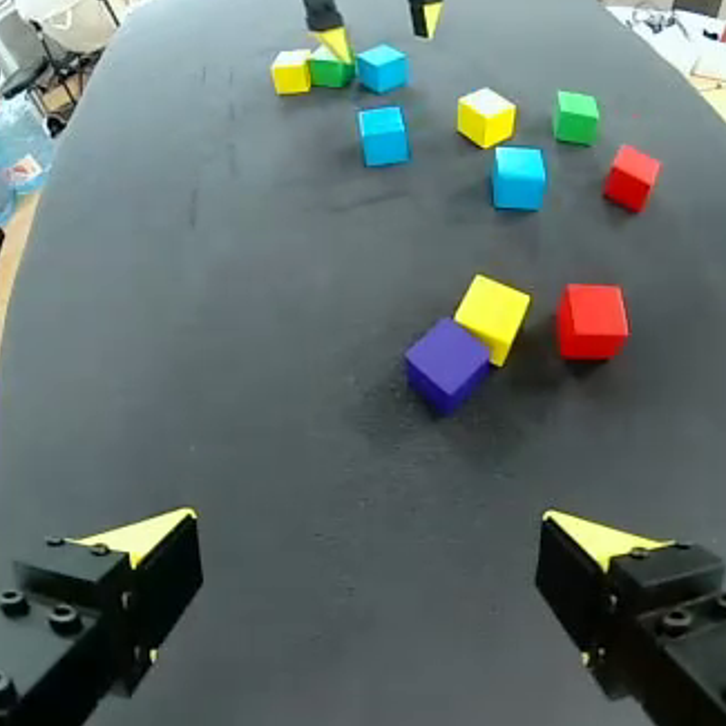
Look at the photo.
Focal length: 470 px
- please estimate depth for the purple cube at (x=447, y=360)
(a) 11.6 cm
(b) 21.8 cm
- b
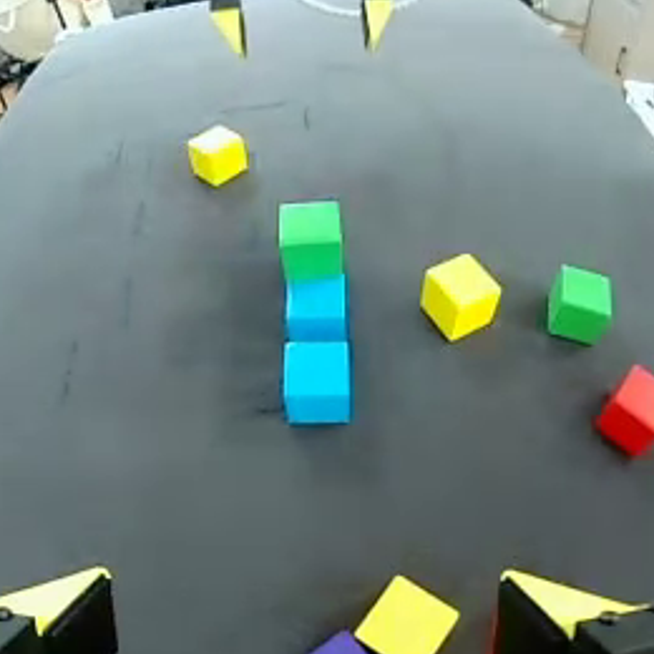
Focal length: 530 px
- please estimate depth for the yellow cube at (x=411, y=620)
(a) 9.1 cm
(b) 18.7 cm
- b
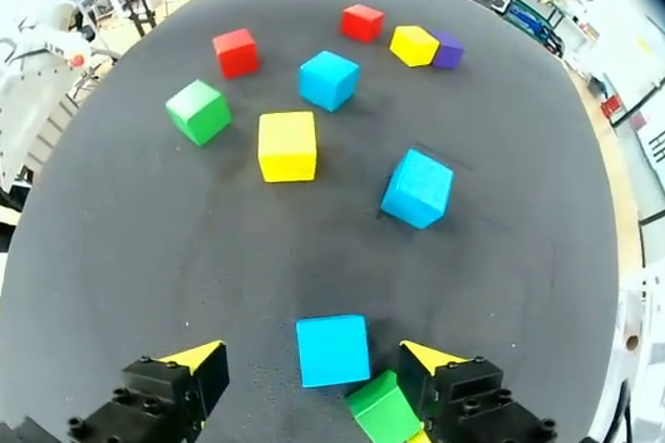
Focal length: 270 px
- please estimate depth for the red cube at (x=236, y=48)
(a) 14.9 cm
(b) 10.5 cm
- a
